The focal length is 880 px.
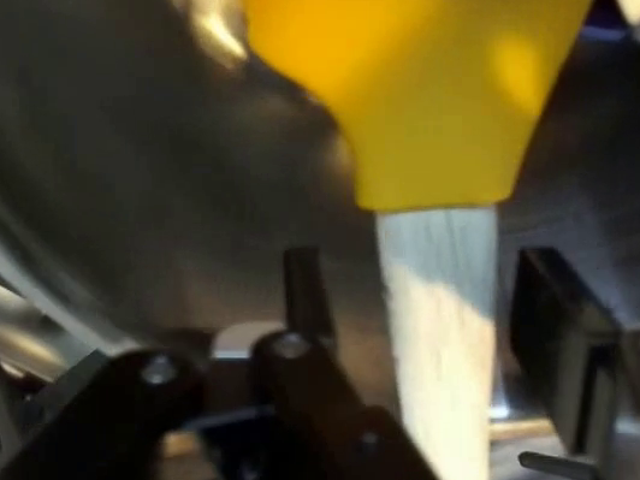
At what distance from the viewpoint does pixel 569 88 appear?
0.716 feet

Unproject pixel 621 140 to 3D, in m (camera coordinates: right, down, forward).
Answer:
(0.069, -0.023, 0.207)

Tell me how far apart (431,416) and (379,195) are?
0.138ft

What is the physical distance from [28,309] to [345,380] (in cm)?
21.5

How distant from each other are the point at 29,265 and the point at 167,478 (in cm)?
5.8

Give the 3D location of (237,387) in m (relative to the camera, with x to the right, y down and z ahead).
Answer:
(-0.012, 0.021, 0.124)

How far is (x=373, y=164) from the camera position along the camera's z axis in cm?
15.4

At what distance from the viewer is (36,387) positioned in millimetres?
334

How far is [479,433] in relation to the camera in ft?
0.538

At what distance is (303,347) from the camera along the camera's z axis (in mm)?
126

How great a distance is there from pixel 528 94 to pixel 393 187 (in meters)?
0.027

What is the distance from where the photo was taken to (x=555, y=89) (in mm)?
220

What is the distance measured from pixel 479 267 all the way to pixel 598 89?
3.13 inches

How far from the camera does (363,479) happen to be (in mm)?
93

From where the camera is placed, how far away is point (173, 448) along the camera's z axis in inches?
4.48

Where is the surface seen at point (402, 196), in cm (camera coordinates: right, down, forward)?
(1.4, -0.8, 15.5)

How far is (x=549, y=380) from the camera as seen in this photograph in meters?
0.153
